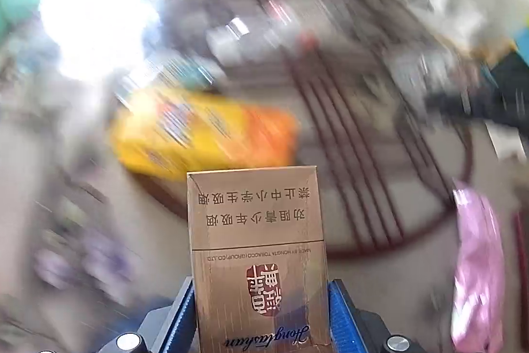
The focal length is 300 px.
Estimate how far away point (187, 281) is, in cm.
11.2
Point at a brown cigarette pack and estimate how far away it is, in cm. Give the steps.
Location: (262, 279)
Edge pixels: (194, 282), (325, 269)
Span in pixels = sqrt((325 - 194)^2 + (282 - 269)^2) = 132 px
Actual span ≈ 5.2 cm
Distance = focal length * actual span / span in pixels = 300 * 5.2 / 132 = 11.8 cm
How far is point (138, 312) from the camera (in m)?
0.184
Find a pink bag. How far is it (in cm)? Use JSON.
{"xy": [477, 269], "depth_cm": 20.7}
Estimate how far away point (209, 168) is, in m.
0.202
